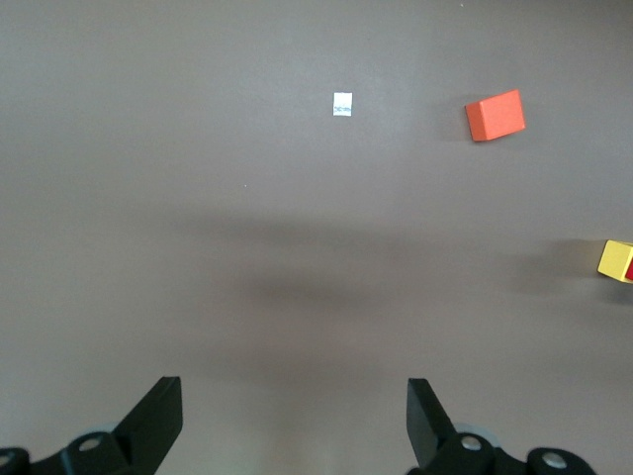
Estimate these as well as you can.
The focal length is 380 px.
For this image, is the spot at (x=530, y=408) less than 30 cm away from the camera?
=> no
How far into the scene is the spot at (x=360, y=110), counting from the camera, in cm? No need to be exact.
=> roughly 51 cm
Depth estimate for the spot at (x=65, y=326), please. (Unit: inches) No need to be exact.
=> roughly 23 in
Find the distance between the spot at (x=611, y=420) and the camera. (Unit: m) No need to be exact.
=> roughly 0.63 m
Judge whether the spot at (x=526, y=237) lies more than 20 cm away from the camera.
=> yes
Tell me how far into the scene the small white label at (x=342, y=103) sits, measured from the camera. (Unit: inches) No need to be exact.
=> roughly 20 in
